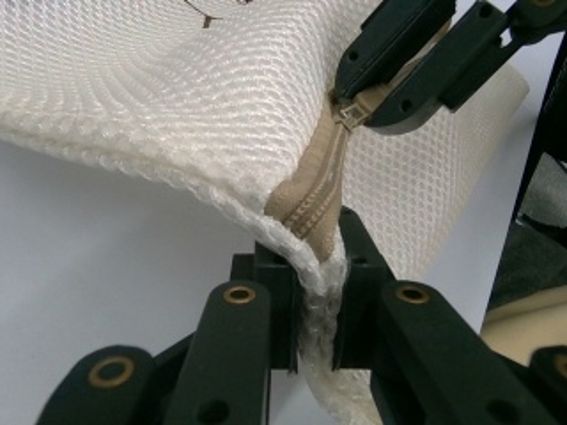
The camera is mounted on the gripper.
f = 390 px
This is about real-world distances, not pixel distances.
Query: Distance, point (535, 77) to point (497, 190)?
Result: About 16.0 cm
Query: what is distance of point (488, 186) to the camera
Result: About 20.7 cm
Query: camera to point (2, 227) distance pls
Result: About 11.2 cm
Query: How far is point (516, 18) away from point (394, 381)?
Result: About 8.9 cm
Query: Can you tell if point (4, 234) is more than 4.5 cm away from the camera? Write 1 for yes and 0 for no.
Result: 1
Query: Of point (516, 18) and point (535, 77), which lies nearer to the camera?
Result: Point (516, 18)
